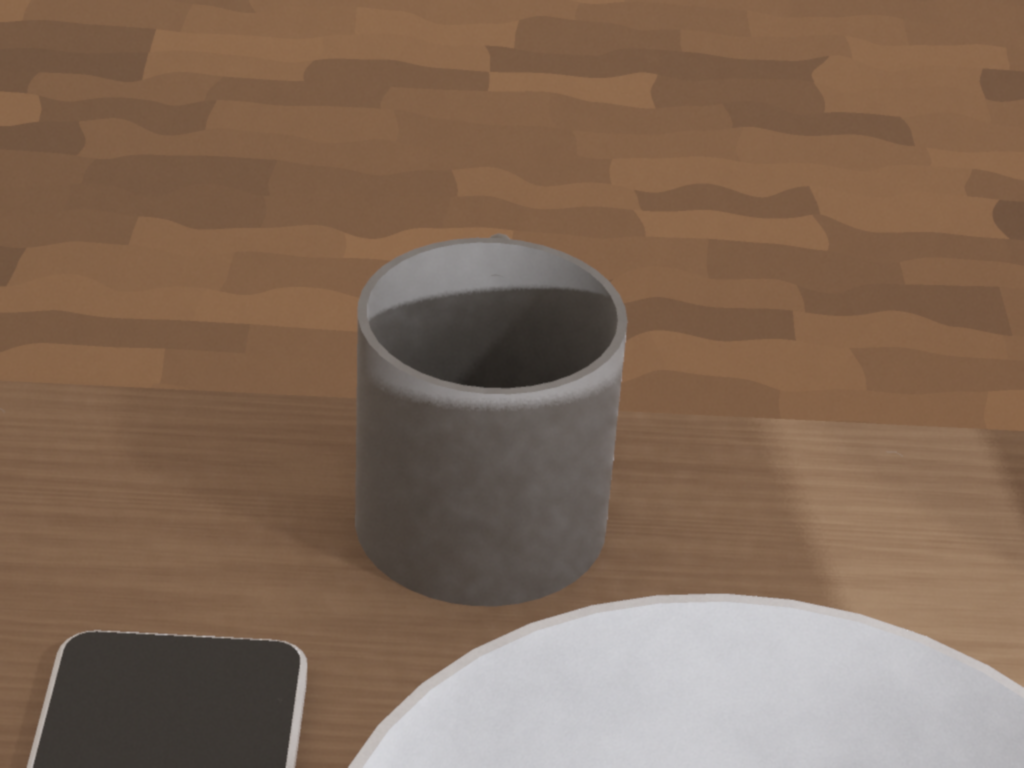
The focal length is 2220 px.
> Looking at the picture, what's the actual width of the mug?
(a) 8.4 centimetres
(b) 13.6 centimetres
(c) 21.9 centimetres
a
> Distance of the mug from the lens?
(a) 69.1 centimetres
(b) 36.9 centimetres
a
